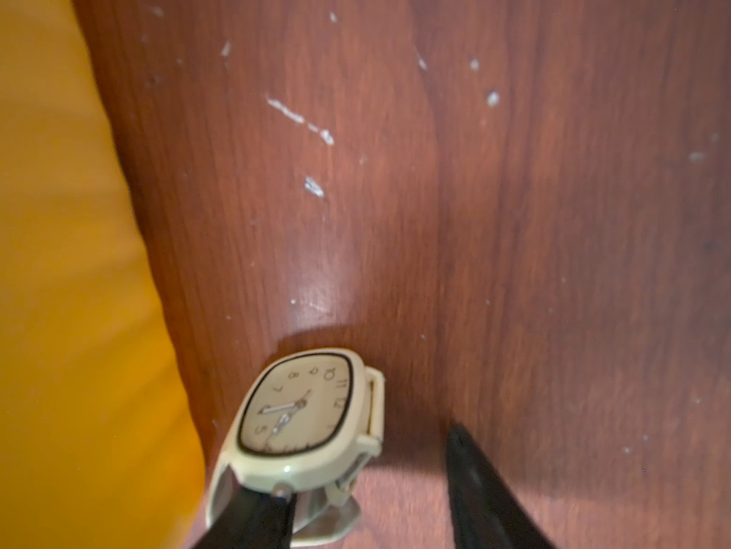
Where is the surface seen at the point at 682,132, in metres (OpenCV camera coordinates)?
(0.069, -0.029, 0.064)

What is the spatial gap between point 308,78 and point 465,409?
0.093m

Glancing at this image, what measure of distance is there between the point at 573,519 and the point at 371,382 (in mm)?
80

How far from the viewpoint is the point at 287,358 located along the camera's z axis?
0.092 meters

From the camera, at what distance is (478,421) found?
92 mm

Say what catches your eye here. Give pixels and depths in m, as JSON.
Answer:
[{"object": "wooden table", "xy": [568, 238], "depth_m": 0.074}]

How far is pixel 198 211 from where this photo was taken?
3.34 inches

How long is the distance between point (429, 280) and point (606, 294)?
0.146 ft

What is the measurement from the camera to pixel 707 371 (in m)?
0.078

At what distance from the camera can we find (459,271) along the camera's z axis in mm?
80

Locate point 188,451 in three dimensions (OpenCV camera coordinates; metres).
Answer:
(-0.055, 0.051, 0.098)

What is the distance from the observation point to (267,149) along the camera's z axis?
0.078 m

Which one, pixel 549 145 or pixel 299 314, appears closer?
pixel 549 145

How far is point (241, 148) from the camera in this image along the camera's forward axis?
0.257 ft

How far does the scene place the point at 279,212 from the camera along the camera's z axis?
0.268 ft

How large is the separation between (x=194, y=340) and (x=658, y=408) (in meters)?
0.135
